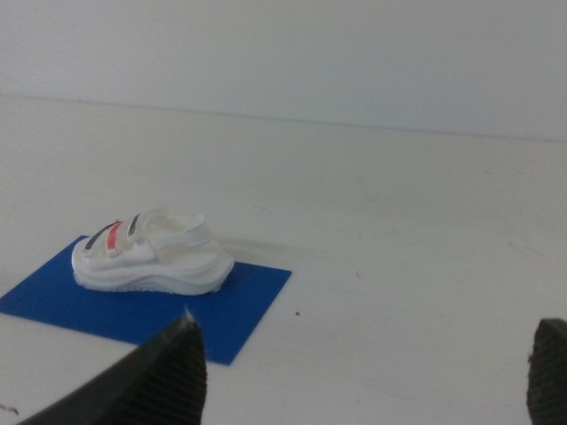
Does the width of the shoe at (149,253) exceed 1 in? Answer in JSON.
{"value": true}

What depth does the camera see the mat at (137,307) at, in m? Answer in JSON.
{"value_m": 0.384}

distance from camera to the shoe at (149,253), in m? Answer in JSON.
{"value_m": 0.376}

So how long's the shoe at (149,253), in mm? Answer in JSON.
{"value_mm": 111}

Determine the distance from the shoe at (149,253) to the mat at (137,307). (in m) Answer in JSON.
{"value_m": 0.041}

